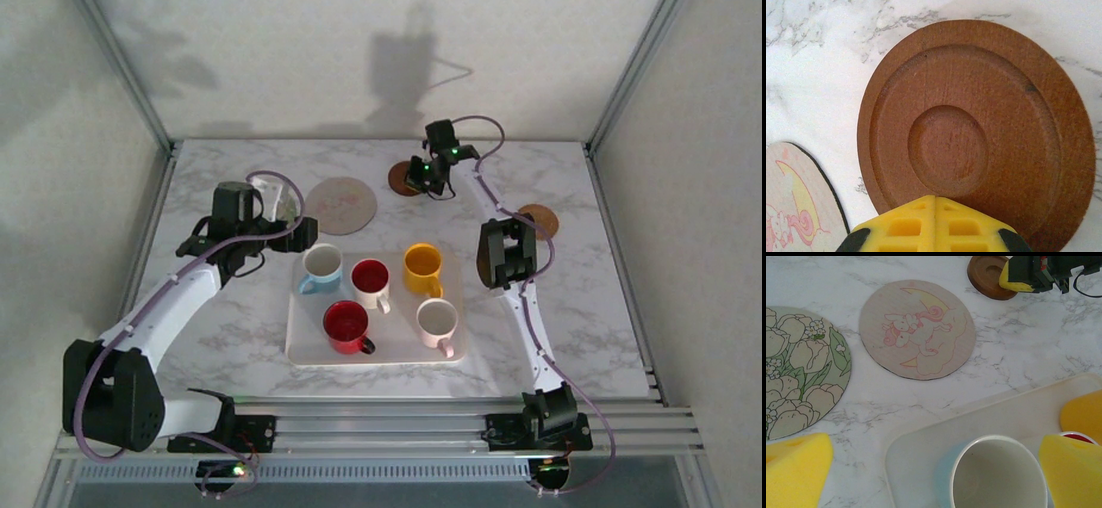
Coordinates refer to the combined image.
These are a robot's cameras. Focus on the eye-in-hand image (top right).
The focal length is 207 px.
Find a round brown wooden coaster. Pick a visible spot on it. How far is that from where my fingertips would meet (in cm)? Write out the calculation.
Where the fingertips would meet: pixel (935, 207), depth: about 9.3 cm
Round brown wooden coaster: pixel (976, 142), depth: about 8.5 cm
Forward = object depth - fingertip depth = 8.5 - 9.3 = -0.8 cm
Right of the fingertips: about 1.7 cm
Down from the fingertips: about -3.0 cm
Straight-line distance = sqrt(forward^2 + right^2 + down^2) = sqrt((-0.8)^2 + 1.7^2 + (-3.0)^2) = 3.5 cm
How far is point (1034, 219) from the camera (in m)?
0.07
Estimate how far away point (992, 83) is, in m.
0.08
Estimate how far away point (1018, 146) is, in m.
0.07
